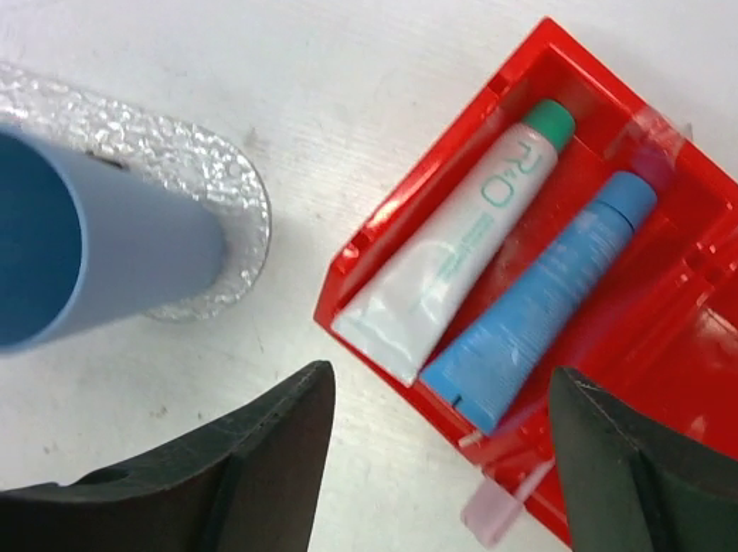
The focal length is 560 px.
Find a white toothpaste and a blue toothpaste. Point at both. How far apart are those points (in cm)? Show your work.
White toothpaste: at (398, 316), depth ≈ 27.9 cm
Blue toothpaste: at (479, 372), depth ≈ 28.0 cm
Offset in the image plane ≈ 4.9 cm
Depth offset = 28.0 − 27.9 = 0.1 cm
Straight-line distance = √(offset in the image plane² + depth offset²) = √(4.9² + 0.1²) = 4.9 cm
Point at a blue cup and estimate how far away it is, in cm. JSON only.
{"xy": [102, 245], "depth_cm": 21.0}
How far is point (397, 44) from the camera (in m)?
0.314
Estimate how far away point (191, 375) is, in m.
0.342
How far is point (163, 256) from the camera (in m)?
0.258
